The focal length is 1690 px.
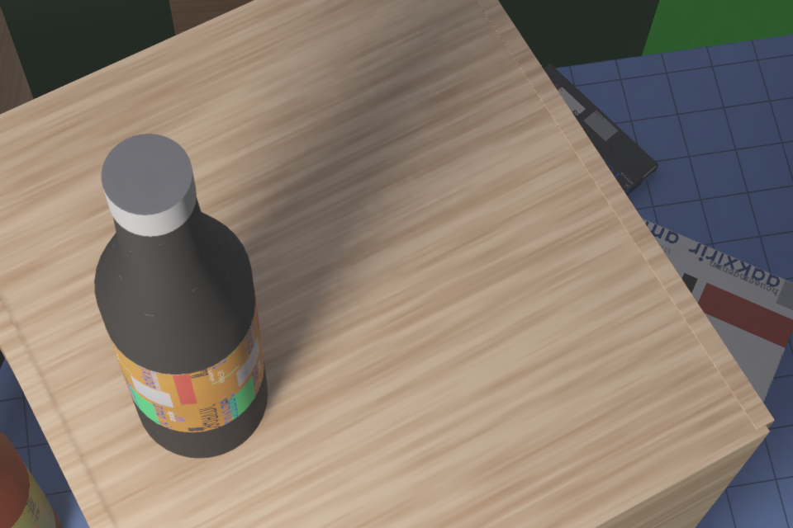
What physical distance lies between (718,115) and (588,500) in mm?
735

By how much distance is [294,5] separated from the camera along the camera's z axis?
0.853 metres

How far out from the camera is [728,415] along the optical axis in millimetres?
775

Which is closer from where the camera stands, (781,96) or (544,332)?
(544,332)

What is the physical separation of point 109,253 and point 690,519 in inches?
15.89

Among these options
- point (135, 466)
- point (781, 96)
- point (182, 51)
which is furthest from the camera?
point (781, 96)

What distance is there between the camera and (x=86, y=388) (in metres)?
0.772

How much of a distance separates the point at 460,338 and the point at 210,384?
0.154 meters

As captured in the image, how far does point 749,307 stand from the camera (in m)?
1.290

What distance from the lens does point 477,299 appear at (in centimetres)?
79.4

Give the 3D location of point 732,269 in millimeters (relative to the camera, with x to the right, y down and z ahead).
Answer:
(258, 4, 1302)

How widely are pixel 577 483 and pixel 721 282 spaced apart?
569 mm

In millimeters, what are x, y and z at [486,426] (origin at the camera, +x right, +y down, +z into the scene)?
(41, 74, 770)

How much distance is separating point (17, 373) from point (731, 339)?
0.662m

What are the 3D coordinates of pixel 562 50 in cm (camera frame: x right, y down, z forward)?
(20.7, -26.5, 210.1)

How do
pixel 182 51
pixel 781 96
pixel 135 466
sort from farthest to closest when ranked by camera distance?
pixel 781 96 > pixel 182 51 > pixel 135 466

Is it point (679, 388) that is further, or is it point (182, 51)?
point (182, 51)

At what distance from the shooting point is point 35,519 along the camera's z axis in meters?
1.165

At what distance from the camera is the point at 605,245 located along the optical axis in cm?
80.6

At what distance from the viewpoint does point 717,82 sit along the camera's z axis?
1443mm

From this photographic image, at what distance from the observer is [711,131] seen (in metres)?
1.424

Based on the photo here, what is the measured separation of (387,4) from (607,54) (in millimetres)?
1310

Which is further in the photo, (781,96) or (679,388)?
(781,96)
